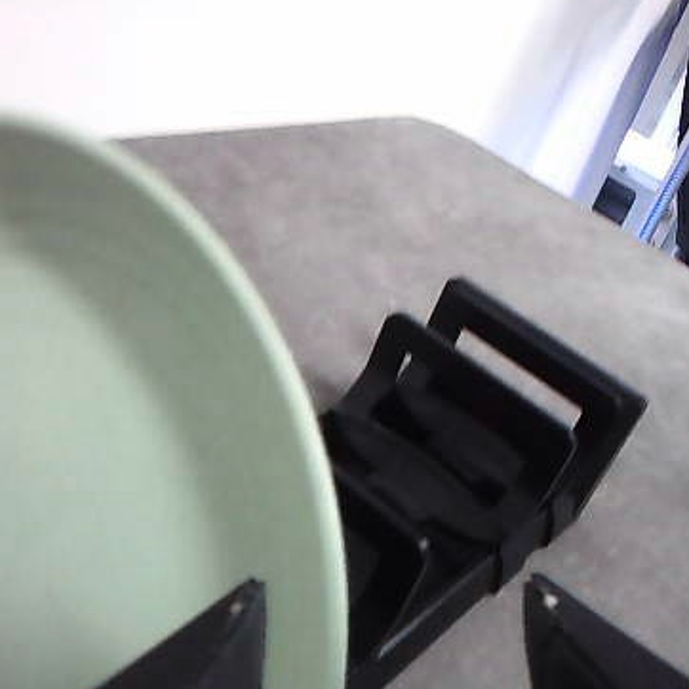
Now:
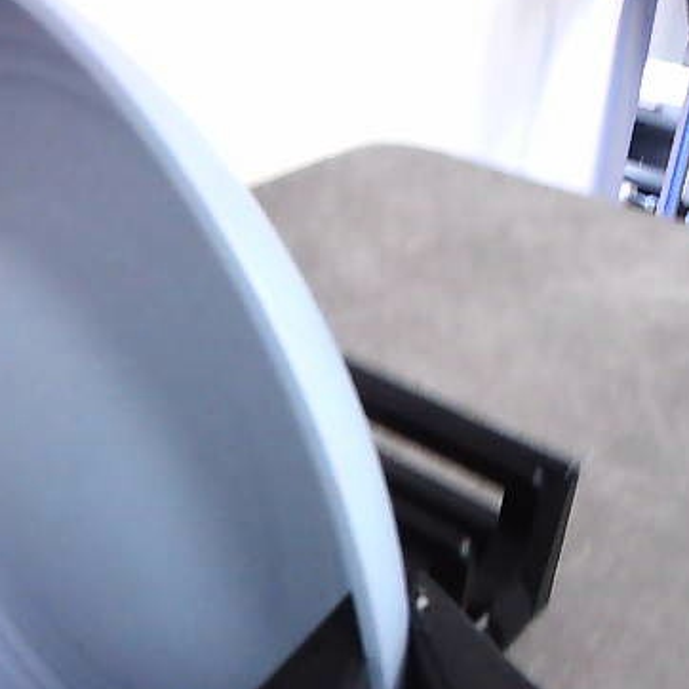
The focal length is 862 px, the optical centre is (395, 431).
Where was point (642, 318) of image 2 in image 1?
[643, 325]
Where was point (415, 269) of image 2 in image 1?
[458, 235]
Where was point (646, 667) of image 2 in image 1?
[651, 578]
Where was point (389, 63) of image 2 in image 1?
[446, 51]
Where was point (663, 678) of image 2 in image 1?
[664, 588]
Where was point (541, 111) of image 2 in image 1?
[544, 136]
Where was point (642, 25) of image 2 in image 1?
[640, 87]
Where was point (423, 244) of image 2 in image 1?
[464, 216]
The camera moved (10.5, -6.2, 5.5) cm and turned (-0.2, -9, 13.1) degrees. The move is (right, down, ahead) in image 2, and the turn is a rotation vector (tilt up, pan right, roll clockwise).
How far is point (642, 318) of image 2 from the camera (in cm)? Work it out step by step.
In image 1: (643, 325)
Lens distortion: small
With the camera's turn undone = (643, 325) rotated by (0.2, 9, -13.1) degrees = (763, 243)
Parallax in x = 763 − 642 = 121 px
Pixels from centre = 763 − 395 = 368 px
Depth = (focal length × move right − pixels from centre × move ahead) ÷ parallax = (862 × 10.5 − 368 × 5.5) ÷ 121 = (9051 − 2024) ÷ 121 = 7027 ÷ 121 = 58.1 cm
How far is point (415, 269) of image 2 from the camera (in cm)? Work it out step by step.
In image 1: (458, 235)
Lens distortion: small
With the camera's turn undone = (458, 235) rotated by (0.2, 9, -13.1) degrees = (548, 203)
Parallax in x = 548 − 415 = 133 px
Pixels from centre = 548 − 395 = 153 px
Depth = (focal length × move right − pixels from centre × move ahead) ÷ parallax = (862 × 10.5 − 153 × 5.5) ÷ 133 = (9051 − 841.5) ÷ 133 = 8209.5 ÷ 133 = 61.7 cm
